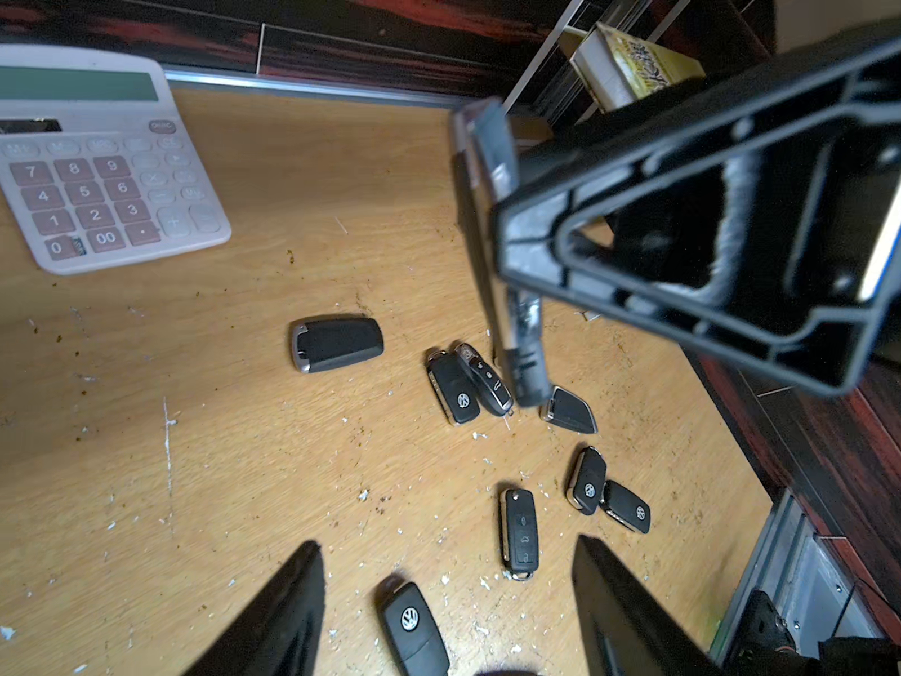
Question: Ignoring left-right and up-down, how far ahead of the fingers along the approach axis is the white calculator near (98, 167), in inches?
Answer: approximately 9.2 inches

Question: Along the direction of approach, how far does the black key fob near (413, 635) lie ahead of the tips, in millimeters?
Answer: approximately 88 millimeters

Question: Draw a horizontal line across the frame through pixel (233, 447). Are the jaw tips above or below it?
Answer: below

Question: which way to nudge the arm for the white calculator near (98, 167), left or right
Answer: left

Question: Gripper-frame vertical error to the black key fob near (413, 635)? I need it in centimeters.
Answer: 20.4 centimeters down

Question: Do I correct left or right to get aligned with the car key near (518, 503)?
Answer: right

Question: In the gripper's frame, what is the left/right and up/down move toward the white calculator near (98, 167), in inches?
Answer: 9.8 inches left, 2.8 inches up

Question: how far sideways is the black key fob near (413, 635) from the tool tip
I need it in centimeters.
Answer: 2.1 centimeters left

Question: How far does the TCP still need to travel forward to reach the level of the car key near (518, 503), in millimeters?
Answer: approximately 184 millimeters

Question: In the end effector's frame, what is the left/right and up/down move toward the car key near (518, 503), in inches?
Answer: 2.7 inches right, 7.5 inches down

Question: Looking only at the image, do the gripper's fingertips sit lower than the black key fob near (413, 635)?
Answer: no

